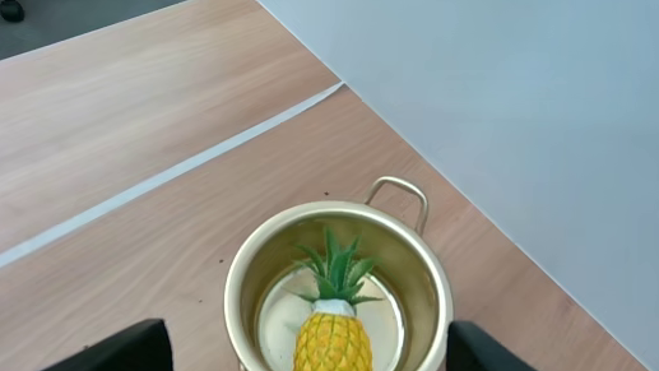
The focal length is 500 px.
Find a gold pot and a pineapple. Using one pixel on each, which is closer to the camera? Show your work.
Gold pot: pixel (405, 324), depth ≈ 41.7 cm
Pineapple: pixel (332, 353), depth ≈ 34.2 cm
Compare the depths: 34.2 < 41.7
Closer to the camera: pineapple
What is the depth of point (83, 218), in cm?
43.6
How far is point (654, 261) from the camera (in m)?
0.387
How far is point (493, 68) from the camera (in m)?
0.411
